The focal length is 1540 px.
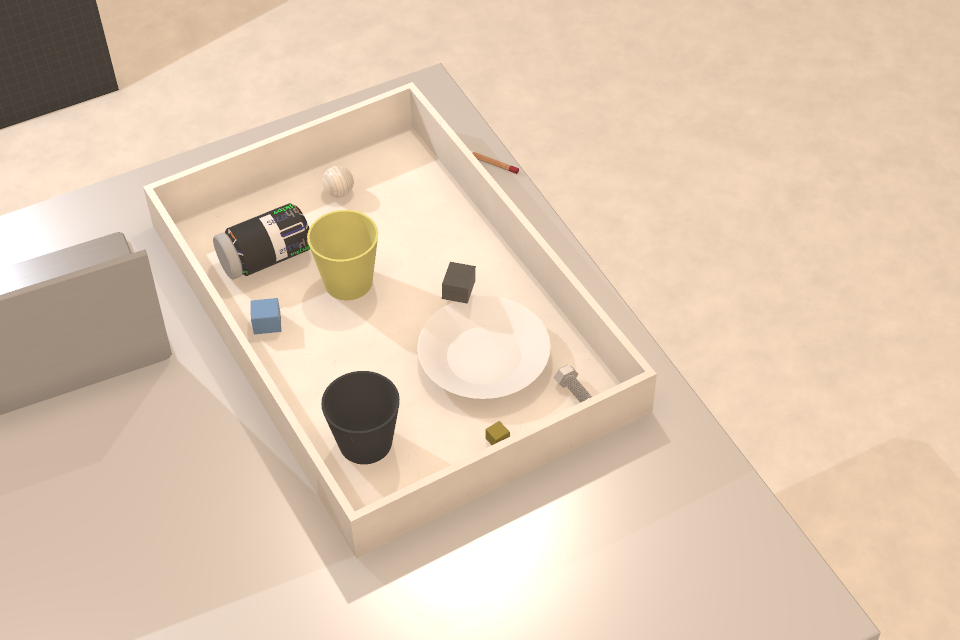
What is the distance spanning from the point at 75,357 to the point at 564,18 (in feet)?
6.05

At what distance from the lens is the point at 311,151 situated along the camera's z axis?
2.11m

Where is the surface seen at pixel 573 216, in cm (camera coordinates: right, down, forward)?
(18.3, -20.2, 300.7)

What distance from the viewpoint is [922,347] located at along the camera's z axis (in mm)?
2780

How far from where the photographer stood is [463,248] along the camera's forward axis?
2.03m

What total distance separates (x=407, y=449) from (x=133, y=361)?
1.186 ft

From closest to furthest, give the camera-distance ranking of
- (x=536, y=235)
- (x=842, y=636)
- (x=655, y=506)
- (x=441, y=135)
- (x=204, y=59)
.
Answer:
1. (x=842, y=636)
2. (x=655, y=506)
3. (x=536, y=235)
4. (x=441, y=135)
5. (x=204, y=59)

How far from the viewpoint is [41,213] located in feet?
6.85

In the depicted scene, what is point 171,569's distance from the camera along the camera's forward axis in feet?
5.65

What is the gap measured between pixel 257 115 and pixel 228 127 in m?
0.07

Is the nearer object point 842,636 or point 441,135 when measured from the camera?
point 842,636

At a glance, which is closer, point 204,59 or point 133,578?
point 133,578

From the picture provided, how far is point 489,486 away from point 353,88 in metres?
1.66

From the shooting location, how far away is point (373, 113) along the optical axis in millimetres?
2125

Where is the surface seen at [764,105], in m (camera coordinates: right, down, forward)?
(0.592, -0.447, 3.206)

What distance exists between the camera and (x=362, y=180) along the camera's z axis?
6.937ft

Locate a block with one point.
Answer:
[265,316]

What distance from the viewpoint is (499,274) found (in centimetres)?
199.8

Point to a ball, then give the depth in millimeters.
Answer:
[338,181], 2062 millimeters
